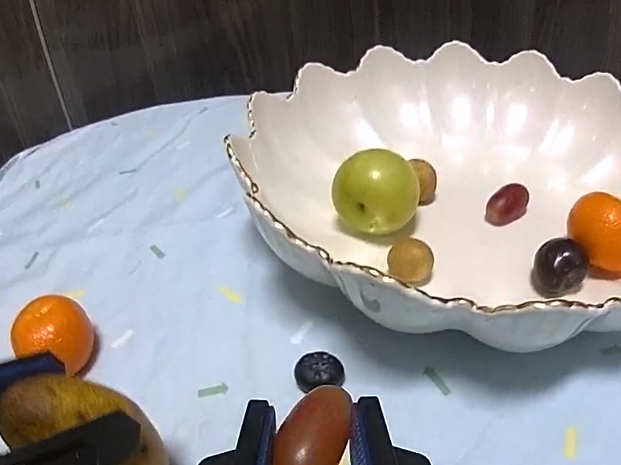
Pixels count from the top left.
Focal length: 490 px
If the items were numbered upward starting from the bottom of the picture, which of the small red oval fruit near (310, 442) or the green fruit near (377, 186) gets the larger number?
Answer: The green fruit
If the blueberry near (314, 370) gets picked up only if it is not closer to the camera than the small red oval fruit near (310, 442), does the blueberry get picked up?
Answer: Yes
